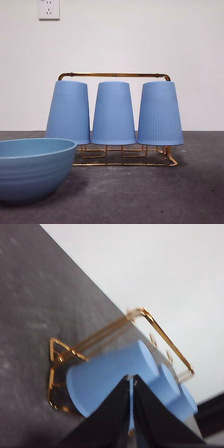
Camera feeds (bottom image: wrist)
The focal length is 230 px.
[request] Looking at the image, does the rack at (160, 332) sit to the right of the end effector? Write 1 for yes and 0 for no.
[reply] 1
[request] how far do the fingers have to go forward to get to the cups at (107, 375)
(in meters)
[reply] 0.153 meters
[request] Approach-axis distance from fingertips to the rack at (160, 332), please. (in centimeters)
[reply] 24.0 centimeters
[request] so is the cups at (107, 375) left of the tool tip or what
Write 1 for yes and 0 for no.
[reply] 1
